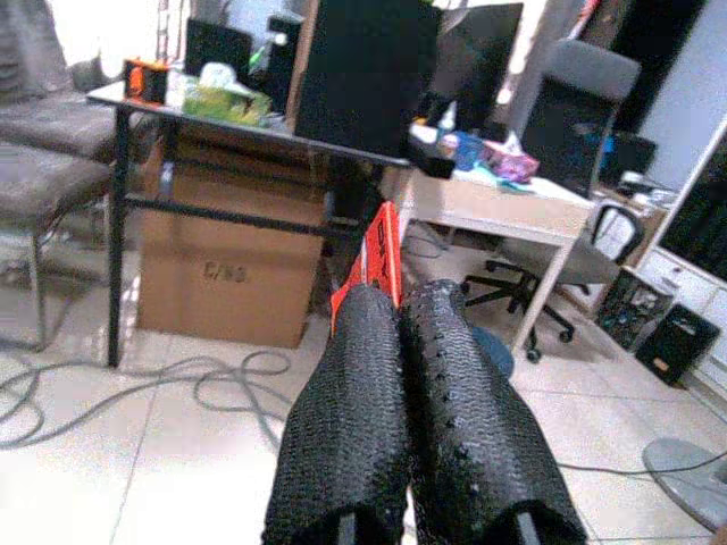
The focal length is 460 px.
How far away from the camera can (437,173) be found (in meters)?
1.04

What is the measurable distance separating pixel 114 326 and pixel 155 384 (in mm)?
185

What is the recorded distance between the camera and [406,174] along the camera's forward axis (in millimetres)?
1164

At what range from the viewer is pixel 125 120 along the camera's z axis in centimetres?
98.0

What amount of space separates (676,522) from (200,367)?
4.472 feet

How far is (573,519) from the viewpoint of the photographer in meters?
0.06

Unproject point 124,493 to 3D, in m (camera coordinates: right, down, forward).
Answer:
(-0.492, 0.464, 0.945)

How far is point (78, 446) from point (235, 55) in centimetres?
102.1

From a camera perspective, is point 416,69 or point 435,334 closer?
point 435,334

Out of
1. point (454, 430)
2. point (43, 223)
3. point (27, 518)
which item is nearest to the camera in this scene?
point (454, 430)

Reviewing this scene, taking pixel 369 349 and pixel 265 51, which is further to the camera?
pixel 265 51

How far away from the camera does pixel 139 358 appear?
127.6 cm

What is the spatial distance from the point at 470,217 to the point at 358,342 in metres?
1.20

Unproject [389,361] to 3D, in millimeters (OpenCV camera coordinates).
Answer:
(4, 14, 68)

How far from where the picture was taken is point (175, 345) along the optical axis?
4.441 feet

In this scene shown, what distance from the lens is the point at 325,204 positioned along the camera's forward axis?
119.1 centimetres

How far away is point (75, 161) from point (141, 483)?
2.965ft

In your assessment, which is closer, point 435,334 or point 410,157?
point 435,334

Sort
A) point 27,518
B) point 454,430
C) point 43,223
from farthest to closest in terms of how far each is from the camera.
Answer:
point 43,223
point 27,518
point 454,430

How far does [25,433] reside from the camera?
100.0 centimetres

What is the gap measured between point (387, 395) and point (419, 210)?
3.765 feet

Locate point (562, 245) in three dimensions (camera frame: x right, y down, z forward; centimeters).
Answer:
(57.9, -6.3, 133.4)

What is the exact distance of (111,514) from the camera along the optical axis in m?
0.90
